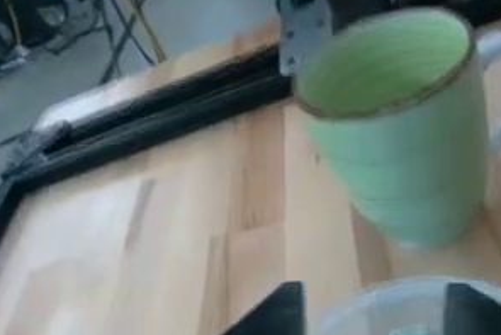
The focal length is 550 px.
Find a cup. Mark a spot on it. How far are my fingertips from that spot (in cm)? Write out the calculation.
Where the fingertips would meet: at (376, 311), depth: about 11.0 cm
Cup: at (386, 140), depth: about 23.6 cm
Ahead = object depth - fingertip depth = 23.6 - 11.0 = 12.6 cm
Right of the fingertips: about 1.6 cm
Down from the fingertips: about -5.1 cm
Distance = sqrt(ahead^2 + right^2 + down^2) = sqrt(12.6^2 + 1.6^2 + (-5.1)^2) = 13.7 cm
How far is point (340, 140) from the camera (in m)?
0.241
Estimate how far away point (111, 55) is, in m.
3.029
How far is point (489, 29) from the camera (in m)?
0.436
